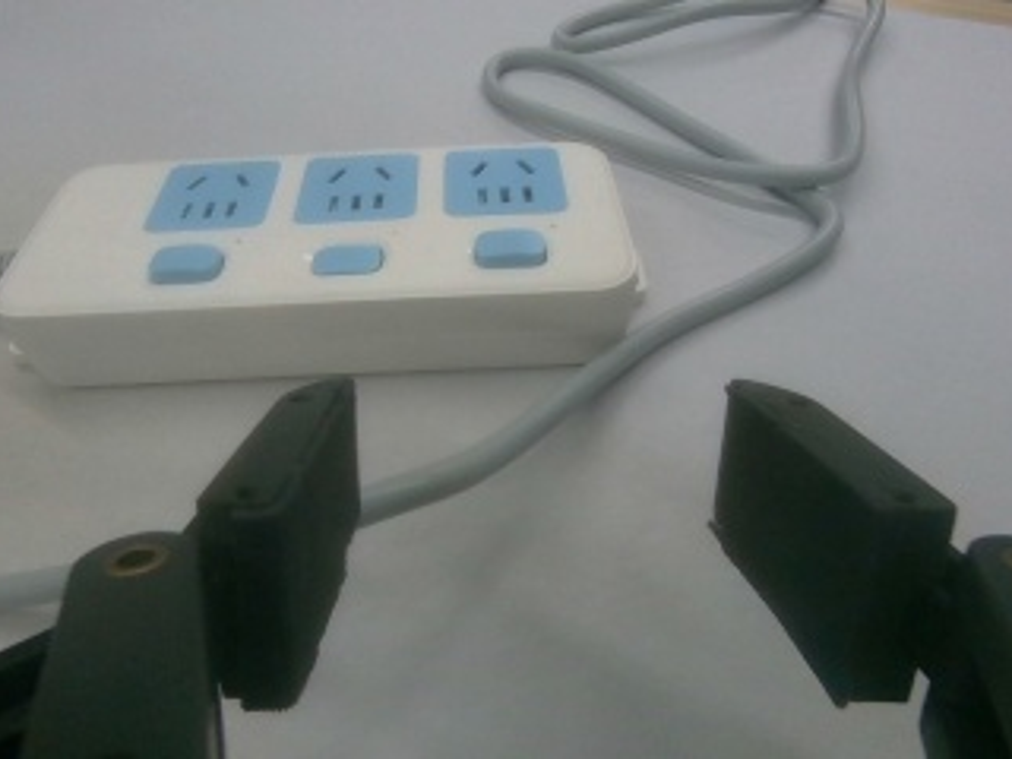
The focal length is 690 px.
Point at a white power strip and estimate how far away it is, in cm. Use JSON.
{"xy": [441, 257], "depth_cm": 17.8}
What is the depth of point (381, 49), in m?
0.325
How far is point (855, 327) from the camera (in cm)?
19.8
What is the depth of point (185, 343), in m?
0.177
